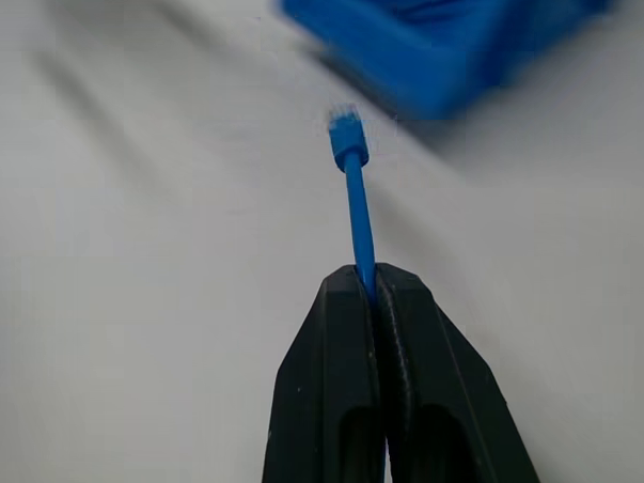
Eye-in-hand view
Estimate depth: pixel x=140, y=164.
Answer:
approximately 23.4 centimeters
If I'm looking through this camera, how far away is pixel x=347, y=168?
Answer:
approximately 11.7 centimeters
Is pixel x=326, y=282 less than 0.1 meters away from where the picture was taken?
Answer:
yes
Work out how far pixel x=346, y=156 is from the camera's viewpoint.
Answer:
approximately 12.0 centimeters
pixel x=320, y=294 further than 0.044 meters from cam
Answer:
yes
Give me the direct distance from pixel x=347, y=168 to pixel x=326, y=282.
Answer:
approximately 4.5 centimeters
